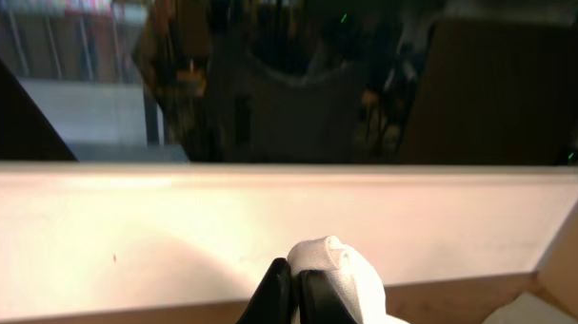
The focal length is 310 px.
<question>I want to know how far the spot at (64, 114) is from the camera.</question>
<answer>22.5 inches.</answer>
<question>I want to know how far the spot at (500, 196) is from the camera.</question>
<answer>32.5 inches.</answer>
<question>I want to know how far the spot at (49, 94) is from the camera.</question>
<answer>21.7 inches.</answer>
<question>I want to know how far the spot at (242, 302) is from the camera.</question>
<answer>32.0 inches.</answer>
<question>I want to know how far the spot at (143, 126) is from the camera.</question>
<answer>24.0 inches.</answer>
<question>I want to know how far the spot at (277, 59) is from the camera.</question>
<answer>23.6 inches.</answer>
